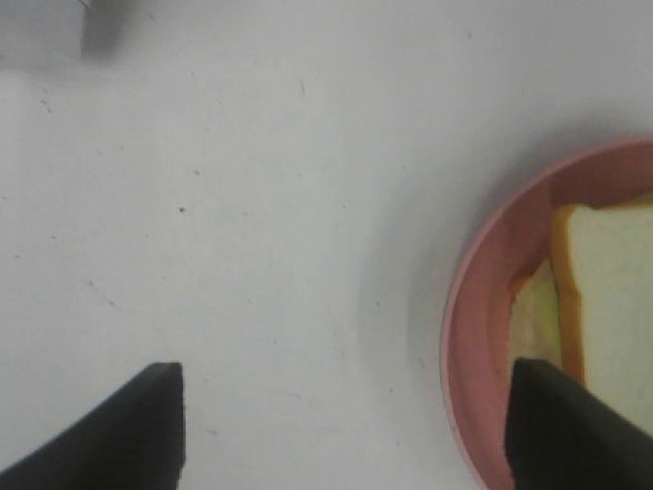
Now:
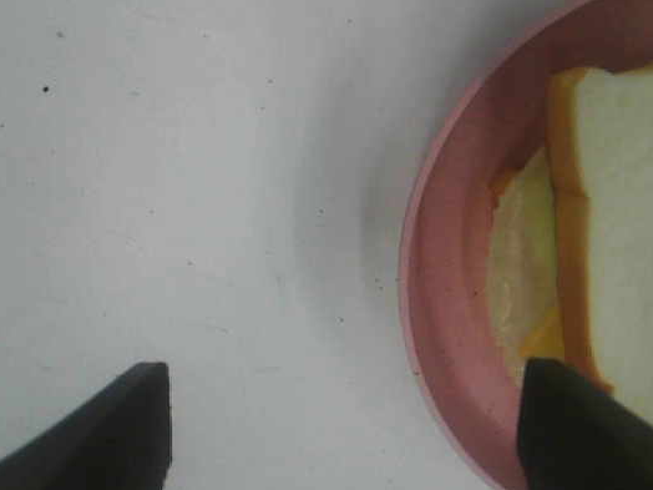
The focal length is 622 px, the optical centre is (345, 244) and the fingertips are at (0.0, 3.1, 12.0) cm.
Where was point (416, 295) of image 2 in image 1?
[452, 370]
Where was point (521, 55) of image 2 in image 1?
[529, 194]
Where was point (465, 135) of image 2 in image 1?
[490, 249]
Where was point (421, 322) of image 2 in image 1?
[457, 391]
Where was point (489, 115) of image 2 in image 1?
[507, 235]
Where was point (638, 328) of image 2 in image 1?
[624, 393]
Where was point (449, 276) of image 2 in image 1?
[477, 357]
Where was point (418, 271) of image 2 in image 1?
[453, 352]
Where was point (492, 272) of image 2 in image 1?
[512, 352]
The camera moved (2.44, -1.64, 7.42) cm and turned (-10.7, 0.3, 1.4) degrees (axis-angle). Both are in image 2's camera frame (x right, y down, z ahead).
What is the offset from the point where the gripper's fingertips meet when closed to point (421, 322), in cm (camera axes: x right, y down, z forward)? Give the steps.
In image 1: (457, 391)
Lens distortion: small
With the camera's turn undone = (457, 391) rotated by (10.7, -0.3, -1.4) degrees = (453, 270)
Parallax in y = 270 − 322 = -52 px
Pixels from centre = 270 − 244 = 26 px
Depth = (focal length × move down − pixels from centre × move ahead) ÷ parallax = (622 × (-1.64) − 26 × 7.42) ÷ (-52) = (-1020.08 − 192.92) ÷ (-52) = -1213 ÷ (-52) = 23.3 cm
Right of the camera = (x − centre x) × depth ÷ focal length = (421 − 345) × 23.3 ÷ 622 = 2.8 cm
Down from the camera = (y − centre y) × depth ÷ focal length = (322 − 244) × 23.3 ÷ 622 = 2.9 cm
From the fingertips = (right, down, depth) − fingertips = (2.8, 2.9, 23.3) − (0.0, 3.1, 12.0) = (2.8, -0.2, 11.3) cm
Between the fingers? no
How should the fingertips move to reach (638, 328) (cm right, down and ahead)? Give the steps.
In image 1: (624, 393)
Lens distortion: small
With the camera's turn undone = (624, 393) rotated by (10.7, -0.3, -1.4) degrees = (615, 267)
Parallax in y = 267 − 328 = -61 px
Pixels from centre = 267 − 244 = 23 px
Depth = (focal length × move down − pixels from centre × move ahead) ÷ parallax = (622 × (-1.64) − 23 × 7.42) ÷ (-61) = (-1020.08 − 170.66) ÷ (-61) = -1190.74 ÷ (-61) = 19.5 cm
Right of the camera = (x − centre x) × depth ÷ focal length = (638 − 345) × 19.5 ÷ 622 = 9.2 cm
Down from the camera = (y − centre y) × depth ÷ focal length = (328 − 244) × 19.5 ÷ 622 = 2.6 cm
From the fingertips = (right, down, depth) − fingertips = (9.2, 2.6, 19.5) − (0.0, 3.1, 12.0) = (9.2, -0.5, 7.5) cm
Between the fingers? no
